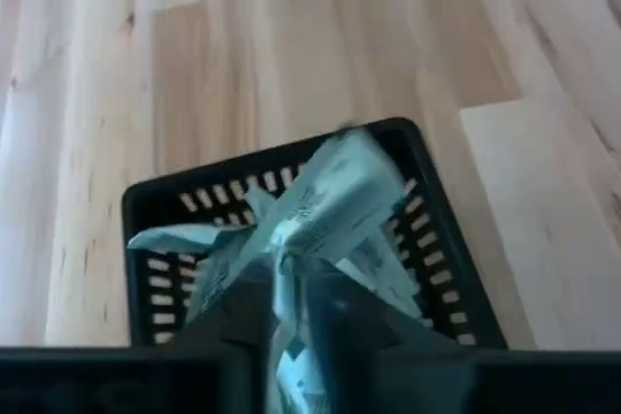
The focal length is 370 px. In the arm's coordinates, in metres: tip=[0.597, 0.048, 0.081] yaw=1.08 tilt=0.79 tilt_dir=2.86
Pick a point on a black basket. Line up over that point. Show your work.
Black basket: pixel (194, 196)
Where the gripper would land: (313, 310)
Gap right in the image ≈ -0.040 m
Gap up in the image ≈ 0.036 m
Image right, in the arm's axes = (cos(yaw), sin(yaw)) = (cos(1.08), sin(1.08)) = (0.471, 0.882)
Image up, in the arm's axes = (-sin(yaw), cos(yaw)) = (-0.882, 0.471)
Move = gap right · image right + gap up · image up = -0.040 · (0.471, 0.882) + 0.036 · (-0.882, 0.471) = (-0.051, -0.018) m
New position = tip + move = (0.597, 0.048) + (-0.051, -0.018) = (0.546, 0.030) m
Length of the move = √((-0.051)² + (-0.018)²) = 0.054 m
Lined up to begin with (within 0.02 m)? 0.054 ≥ 0.02, so no
